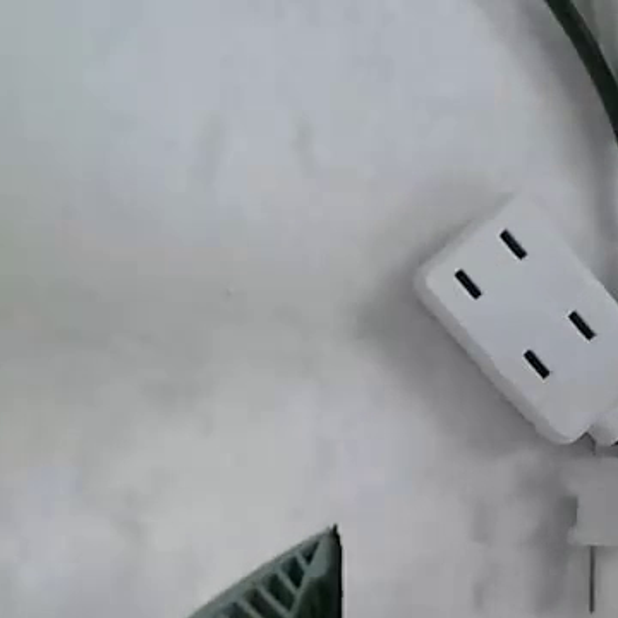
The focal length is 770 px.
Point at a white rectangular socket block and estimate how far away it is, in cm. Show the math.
Pixel: (508, 287)
Edges: (489, 379), (601, 286)
Size in the image = sqrt((601 - 489)**2 + (379 - 286)**2) = 146 px
Real size ~ 3.0 cm
Depth = focal length * real size / size in the image = 770 * 3.0 / 146 = 15.8 cm
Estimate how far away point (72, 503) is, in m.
0.186
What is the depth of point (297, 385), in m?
0.184
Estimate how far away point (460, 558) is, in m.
0.191
